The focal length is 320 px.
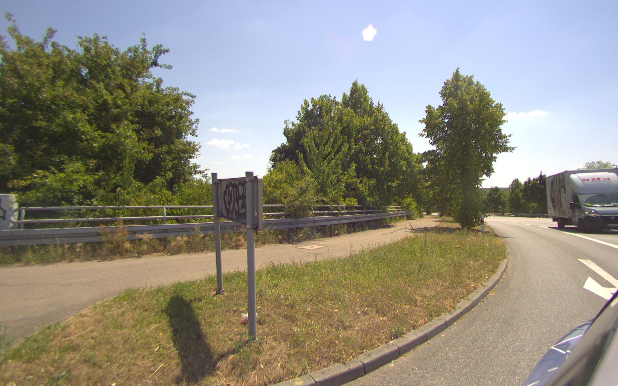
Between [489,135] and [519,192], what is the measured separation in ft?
234

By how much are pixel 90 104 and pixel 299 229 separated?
712 cm

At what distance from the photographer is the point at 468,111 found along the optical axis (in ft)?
52.7

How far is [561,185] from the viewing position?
765 inches

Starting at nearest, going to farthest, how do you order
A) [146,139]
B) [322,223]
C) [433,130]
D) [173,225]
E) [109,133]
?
[173,225] < [109,133] < [146,139] < [322,223] < [433,130]

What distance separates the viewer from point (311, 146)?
14.2 meters

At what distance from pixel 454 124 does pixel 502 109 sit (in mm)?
2753

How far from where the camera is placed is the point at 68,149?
8.71m

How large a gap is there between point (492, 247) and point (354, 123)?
943 cm

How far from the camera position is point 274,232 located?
9.91m

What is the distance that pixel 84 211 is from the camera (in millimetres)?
7071

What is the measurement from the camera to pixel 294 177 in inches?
486

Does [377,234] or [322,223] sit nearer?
[322,223]

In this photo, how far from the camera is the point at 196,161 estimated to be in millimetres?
11473

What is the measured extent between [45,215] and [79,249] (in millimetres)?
2214

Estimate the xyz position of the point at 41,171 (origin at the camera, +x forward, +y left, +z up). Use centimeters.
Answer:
(788, 651, 42)

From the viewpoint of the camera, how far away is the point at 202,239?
8175mm

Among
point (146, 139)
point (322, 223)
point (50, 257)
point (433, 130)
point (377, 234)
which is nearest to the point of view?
point (50, 257)

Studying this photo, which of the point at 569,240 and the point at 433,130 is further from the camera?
the point at 433,130

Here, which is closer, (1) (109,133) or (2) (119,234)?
(2) (119,234)

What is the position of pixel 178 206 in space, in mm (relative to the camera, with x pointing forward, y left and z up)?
(8041, 3169, -423)

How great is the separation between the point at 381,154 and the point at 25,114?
17298 millimetres

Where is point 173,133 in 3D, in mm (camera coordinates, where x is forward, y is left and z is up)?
(10760, 4419, 1806)
